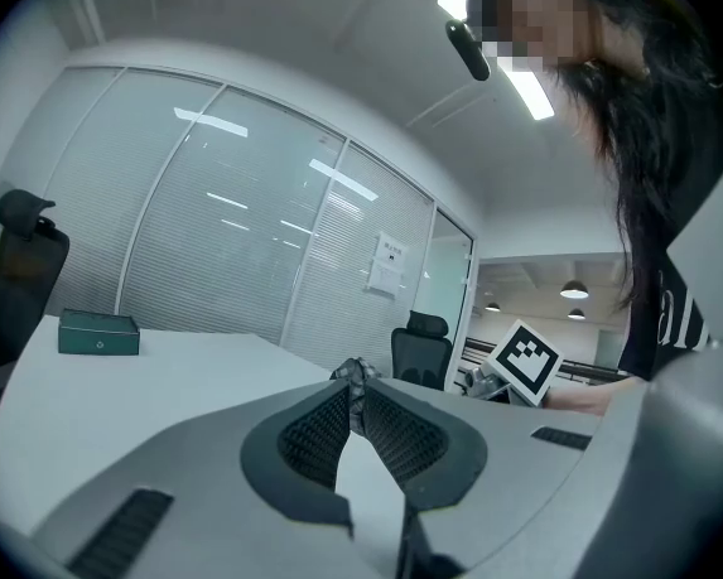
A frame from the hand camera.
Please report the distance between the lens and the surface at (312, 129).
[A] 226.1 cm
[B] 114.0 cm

B

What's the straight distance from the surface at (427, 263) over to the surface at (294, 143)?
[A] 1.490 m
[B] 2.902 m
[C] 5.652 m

A

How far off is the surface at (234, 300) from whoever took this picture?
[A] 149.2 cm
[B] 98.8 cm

B

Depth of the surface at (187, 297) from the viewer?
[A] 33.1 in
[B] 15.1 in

A

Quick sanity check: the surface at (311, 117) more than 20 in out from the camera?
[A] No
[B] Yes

B

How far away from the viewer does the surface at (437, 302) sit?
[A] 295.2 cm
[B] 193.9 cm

B

